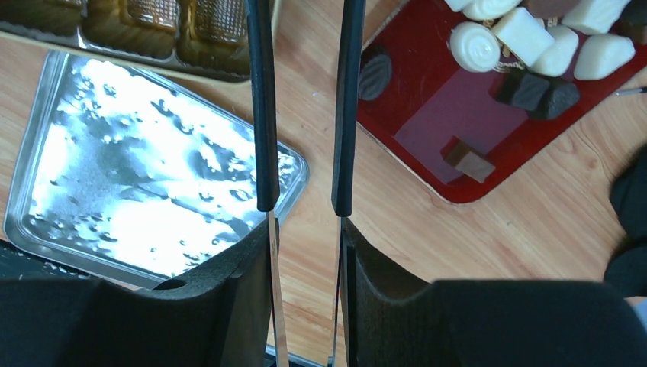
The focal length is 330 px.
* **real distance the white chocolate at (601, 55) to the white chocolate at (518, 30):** 7.2 cm.
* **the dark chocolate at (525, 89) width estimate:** 2.9 cm.
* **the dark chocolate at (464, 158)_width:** 2.0 cm.
